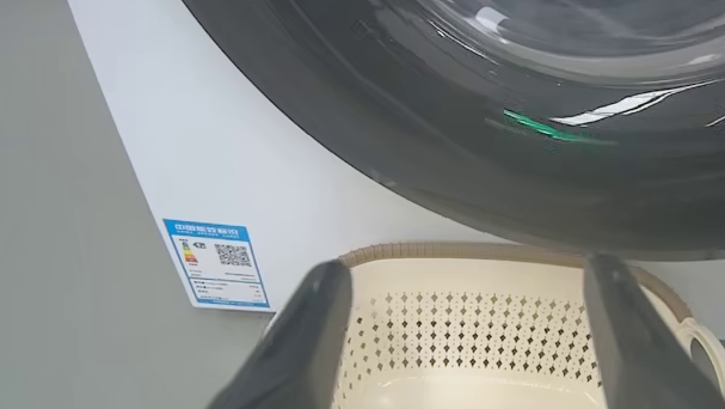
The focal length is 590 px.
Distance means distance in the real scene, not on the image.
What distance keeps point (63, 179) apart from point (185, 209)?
292 mm

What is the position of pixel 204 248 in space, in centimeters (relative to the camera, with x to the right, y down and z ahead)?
(-11.8, 3.4, 48.6)

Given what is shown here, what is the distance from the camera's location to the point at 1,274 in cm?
59.7

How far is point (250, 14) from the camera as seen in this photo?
0.987ft

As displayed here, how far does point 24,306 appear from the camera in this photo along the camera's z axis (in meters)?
0.570

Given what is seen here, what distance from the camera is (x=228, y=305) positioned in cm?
53.7

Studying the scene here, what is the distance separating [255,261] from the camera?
0.488 metres

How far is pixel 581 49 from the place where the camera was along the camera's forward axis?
31.3cm

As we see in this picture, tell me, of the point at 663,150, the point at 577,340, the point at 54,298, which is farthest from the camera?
the point at 54,298

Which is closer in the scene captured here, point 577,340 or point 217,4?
point 217,4

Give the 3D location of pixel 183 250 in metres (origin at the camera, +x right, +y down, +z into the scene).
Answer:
(-0.136, 0.036, 0.493)

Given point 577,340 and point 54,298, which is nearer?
point 577,340

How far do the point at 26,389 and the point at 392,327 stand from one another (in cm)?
29.1

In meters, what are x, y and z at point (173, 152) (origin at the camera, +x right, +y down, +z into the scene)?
(-0.124, -0.035, 0.421)

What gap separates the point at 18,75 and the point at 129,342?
434 mm

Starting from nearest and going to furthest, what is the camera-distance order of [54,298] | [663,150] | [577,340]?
[663,150] → [577,340] → [54,298]

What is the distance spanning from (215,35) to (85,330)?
1.125ft

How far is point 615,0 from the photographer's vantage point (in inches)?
12.45

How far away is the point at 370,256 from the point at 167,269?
0.808 ft

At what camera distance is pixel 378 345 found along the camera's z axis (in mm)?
476

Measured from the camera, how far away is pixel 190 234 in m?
0.479

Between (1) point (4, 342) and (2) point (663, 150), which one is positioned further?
(1) point (4, 342)

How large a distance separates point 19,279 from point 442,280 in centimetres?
39.7
